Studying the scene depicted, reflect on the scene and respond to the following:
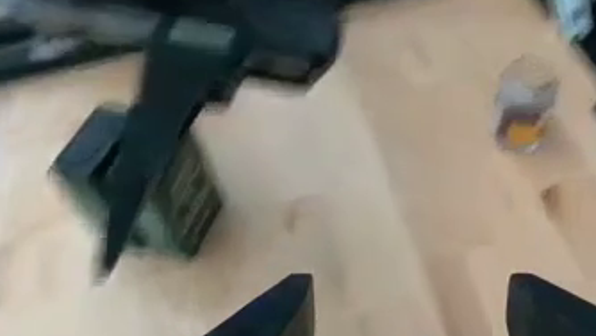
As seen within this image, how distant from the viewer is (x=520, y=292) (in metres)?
0.096

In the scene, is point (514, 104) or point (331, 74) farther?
point (331, 74)

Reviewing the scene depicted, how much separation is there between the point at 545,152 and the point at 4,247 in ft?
1.264

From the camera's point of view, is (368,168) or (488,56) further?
(488,56)

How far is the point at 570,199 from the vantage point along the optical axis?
1.218 ft

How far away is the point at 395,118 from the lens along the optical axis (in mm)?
443

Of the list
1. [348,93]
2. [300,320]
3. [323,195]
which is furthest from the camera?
[348,93]

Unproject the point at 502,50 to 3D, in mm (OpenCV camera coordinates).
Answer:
(171, -97, 476)

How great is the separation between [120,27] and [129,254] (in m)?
0.236

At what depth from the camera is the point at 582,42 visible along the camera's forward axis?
46.9 centimetres

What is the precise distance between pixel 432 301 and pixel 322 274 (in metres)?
0.072

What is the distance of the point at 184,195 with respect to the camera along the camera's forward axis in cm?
36.4

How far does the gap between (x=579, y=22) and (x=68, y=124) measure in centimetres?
43.2

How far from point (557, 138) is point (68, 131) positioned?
1.249 feet

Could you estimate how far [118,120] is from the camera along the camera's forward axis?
0.364 meters

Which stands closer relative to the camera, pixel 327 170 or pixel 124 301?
pixel 124 301

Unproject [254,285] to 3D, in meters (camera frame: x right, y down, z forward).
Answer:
(-0.027, 0.075, 0.368)

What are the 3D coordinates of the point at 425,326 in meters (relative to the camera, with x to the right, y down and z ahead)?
(0.075, 0.093, 0.330)

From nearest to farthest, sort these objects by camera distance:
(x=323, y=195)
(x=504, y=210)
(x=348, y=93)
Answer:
(x=504, y=210), (x=323, y=195), (x=348, y=93)

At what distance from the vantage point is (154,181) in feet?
0.639

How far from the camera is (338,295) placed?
352 millimetres

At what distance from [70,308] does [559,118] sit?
364 mm

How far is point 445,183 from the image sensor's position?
396 millimetres
